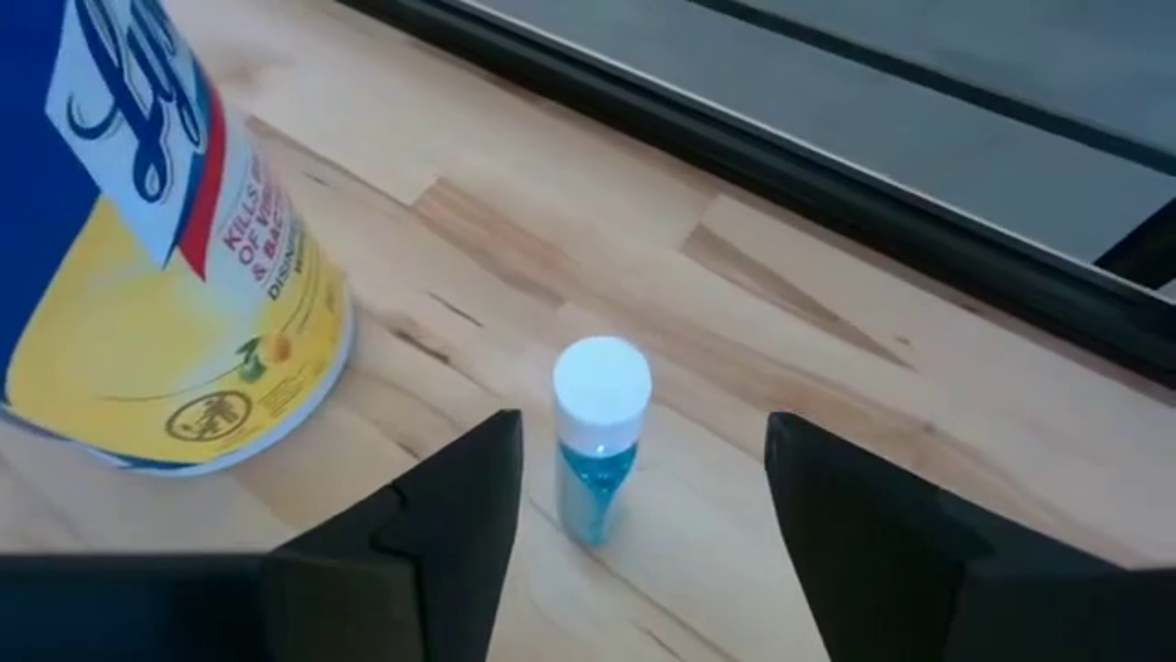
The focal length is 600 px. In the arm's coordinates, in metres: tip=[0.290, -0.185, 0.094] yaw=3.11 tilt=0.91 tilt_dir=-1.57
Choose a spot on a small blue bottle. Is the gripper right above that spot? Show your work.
Small blue bottle: pixel (601, 433)
Spot straight below the gripper: (631, 554)
Error right in the picture ≈ -0.008 m
Error up in the picture ≈ 0.009 m
Picture right, in the arm's axes = (cos(yaw), sin(yaw)) = (cos(3.11), sin(3.11)) = (-1.000, 0.032)
Picture up, in the arm's axes = (-sin(yaw), cos(yaw)) = (-0.032, -1.000)
Move = error right · picture right + error up · picture up = -0.008 · (-1.000, 0.032) + 0.009 · (-0.032, -1.000) = (0.008, -0.009) m
New position = tip + move = (0.290, -0.185) + (0.008, -0.009) = (0.298, -0.194) m
Length of the move = √(0.008² + (-0.009)²) = 0.012 m
Lined up (within 0.02 m)? 0.012 < 0.02, so yes
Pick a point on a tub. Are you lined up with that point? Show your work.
Tub: pixel (158, 276)
Spot straight below the gripper: (631, 554)
Error right in the picture ≈ -0.119 m
Error up in the picture ≈ 0.047 m
Picture right, in the arm's axes = (cos(yaw), sin(yaw)) = (cos(3.11), sin(3.11)) = (-1.000, 0.032)
Picture up, in the arm's axes = (-sin(yaw), cos(yaw)) = (-0.032, -1.000)
Move = error right · picture right + error up · picture up = -0.119 · (-1.000, 0.032) + 0.047 · (-0.032, -1.000) = (0.117, -0.051) m
New position = tip + move = (0.290, -0.185) + (0.117, -0.051) = (0.407, -0.236) m
Length of the move = √(0.117² + (-0.051)²) = 0.128 m
Lined up (within 0.02 m)? 0.128 ≥ 0.02, so no
